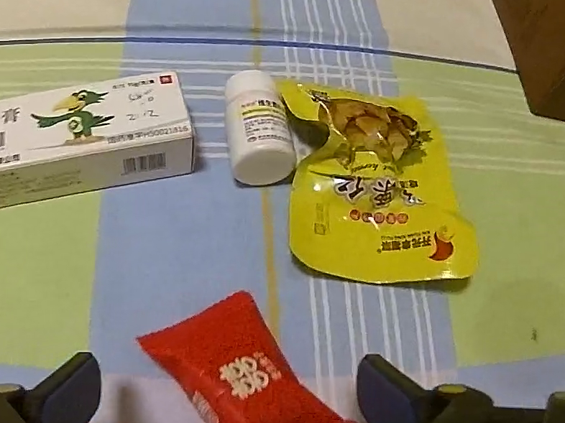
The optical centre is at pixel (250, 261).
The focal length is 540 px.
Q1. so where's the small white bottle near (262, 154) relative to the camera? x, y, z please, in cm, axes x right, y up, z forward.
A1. (1.3, 3.2, 21.6)

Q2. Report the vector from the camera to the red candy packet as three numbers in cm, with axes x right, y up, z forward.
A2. (-0.2, -3.4, 14.8)

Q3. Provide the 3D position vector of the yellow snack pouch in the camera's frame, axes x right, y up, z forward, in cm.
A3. (6.0, 0.8, 21.9)

